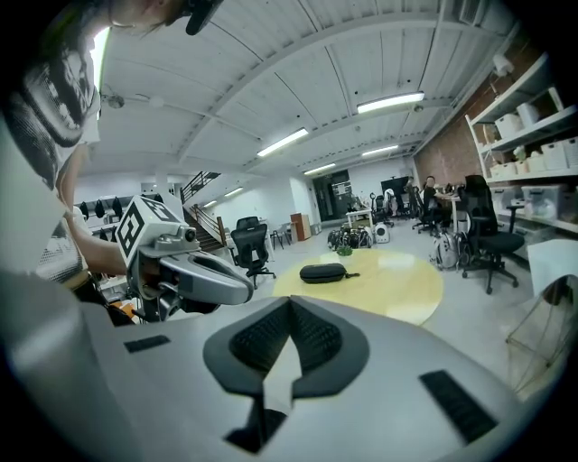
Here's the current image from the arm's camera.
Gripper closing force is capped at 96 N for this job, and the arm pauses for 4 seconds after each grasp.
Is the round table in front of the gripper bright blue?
No, the round table is yellow.
Which sits in front relative to the camera, point x=361, y=129 or the case seen at x=324, y=272?
the case seen at x=324, y=272
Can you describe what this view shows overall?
A gripper's dark jaws point into a large, bright room with a white ceiling and strip lights. Ahead is a round table with a dark case on it, and further back there are office chairs, desks and a staircase. Shelves of containers stand on the right, and a second device with a black-and-white marker is on the left.
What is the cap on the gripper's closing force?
The closing force is capped at 96 N.
